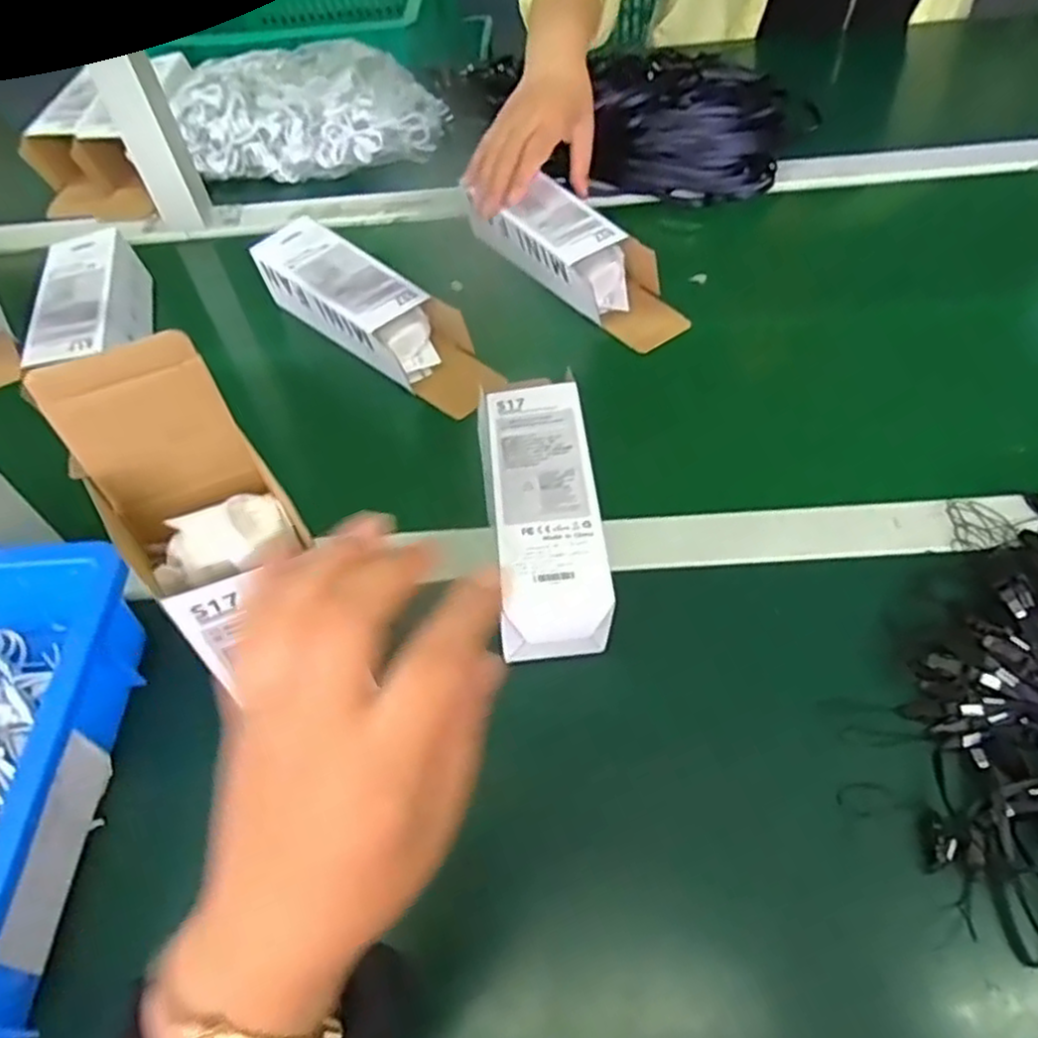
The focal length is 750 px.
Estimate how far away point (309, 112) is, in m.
0.783
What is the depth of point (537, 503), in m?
0.447
